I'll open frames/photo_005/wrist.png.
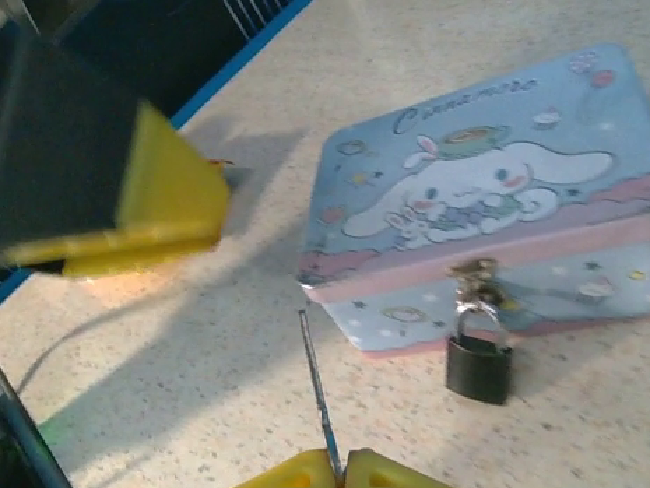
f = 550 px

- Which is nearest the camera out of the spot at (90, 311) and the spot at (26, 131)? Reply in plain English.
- Of the spot at (90, 311) and the spot at (26, 131), the one in front from the camera's view is the spot at (26, 131).
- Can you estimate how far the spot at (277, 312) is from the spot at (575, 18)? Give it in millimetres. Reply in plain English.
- Going straight from the spot at (575, 18) to the spot at (277, 312) covers 338 mm.
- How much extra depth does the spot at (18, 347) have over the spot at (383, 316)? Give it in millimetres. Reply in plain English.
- Along the optical axis, the spot at (18, 347) is offset behind the spot at (383, 316) by 237 mm.
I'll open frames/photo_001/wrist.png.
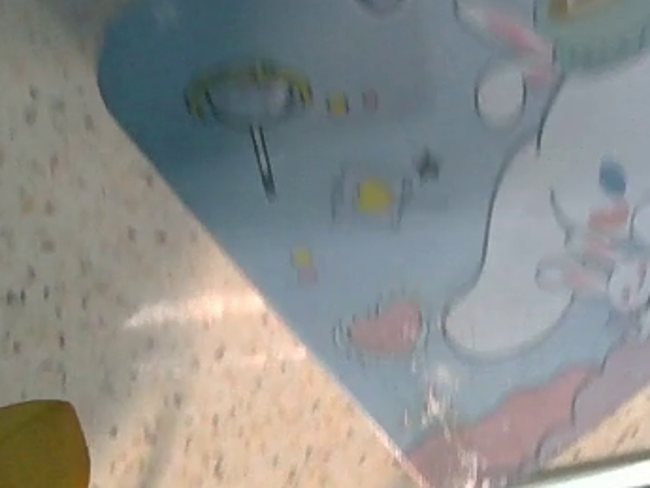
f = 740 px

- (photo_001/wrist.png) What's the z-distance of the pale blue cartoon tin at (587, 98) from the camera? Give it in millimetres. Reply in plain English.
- The z-distance from the camera to the pale blue cartoon tin at (587, 98) is 141 mm.
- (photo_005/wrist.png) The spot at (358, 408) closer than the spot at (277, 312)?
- yep
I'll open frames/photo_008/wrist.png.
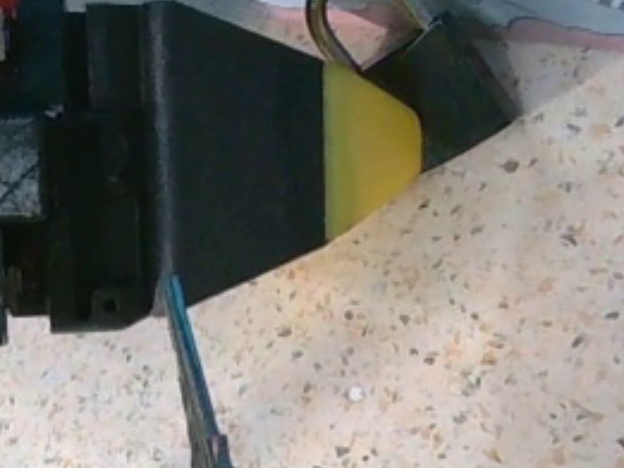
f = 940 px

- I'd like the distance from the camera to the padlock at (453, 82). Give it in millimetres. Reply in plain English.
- The padlock at (453, 82) has a depth from the camera of 211 mm.
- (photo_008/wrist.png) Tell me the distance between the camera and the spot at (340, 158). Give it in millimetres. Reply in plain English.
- The spot at (340, 158) appears at a camera distance of 187 mm.
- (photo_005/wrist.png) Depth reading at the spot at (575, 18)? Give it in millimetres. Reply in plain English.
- The camera sees the spot at (575, 18) at a depth of 451 mm.
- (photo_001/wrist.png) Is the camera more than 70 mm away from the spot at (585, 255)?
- yep
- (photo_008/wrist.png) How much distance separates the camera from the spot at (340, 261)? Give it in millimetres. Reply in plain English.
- Seen from the camera, the spot at (340, 261) lies at a depth of 236 mm.
